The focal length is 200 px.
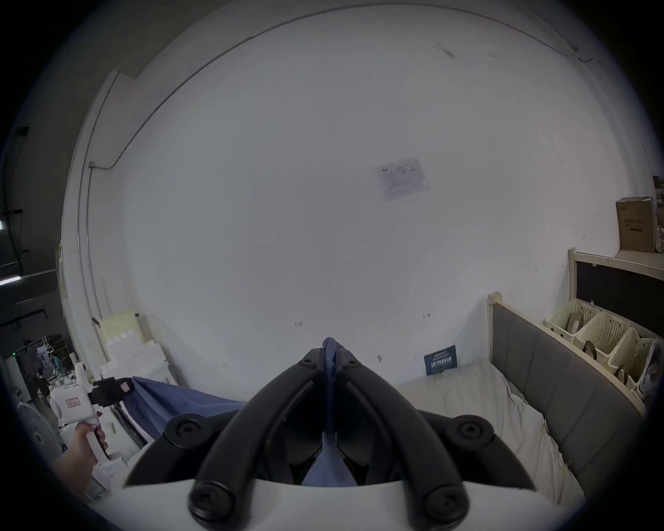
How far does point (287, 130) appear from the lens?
2.727ft

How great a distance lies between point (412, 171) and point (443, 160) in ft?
0.587

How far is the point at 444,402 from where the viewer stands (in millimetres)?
610

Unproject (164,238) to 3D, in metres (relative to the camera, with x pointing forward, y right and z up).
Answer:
(1.039, -1.175, 0.195)

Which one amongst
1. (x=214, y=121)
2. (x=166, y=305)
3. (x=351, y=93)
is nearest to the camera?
(x=351, y=93)

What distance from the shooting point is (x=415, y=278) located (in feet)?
2.710

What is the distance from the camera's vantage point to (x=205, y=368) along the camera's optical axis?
1.103 meters

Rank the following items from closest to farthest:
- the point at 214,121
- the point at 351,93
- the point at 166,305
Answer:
the point at 351,93, the point at 214,121, the point at 166,305

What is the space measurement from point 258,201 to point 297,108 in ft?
1.790

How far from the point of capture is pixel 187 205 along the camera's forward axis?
97.4 cm

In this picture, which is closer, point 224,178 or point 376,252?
point 376,252

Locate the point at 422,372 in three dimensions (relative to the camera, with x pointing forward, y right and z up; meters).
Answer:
(0.862, 0.470, -0.557)

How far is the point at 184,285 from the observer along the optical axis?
1.042 meters

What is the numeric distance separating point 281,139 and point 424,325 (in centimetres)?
115.6

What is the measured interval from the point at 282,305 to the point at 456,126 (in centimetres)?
127.6

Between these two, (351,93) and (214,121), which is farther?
(214,121)

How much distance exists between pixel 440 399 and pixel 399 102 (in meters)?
1.416

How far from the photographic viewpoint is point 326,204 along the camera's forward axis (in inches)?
33.38

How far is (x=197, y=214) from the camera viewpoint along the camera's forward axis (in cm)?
96.7

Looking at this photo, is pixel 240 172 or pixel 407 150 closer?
pixel 407 150

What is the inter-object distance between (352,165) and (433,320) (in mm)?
816

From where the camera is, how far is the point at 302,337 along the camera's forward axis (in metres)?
0.941

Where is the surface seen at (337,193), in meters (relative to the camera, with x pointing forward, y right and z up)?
(0.835, 0.021, 0.322)
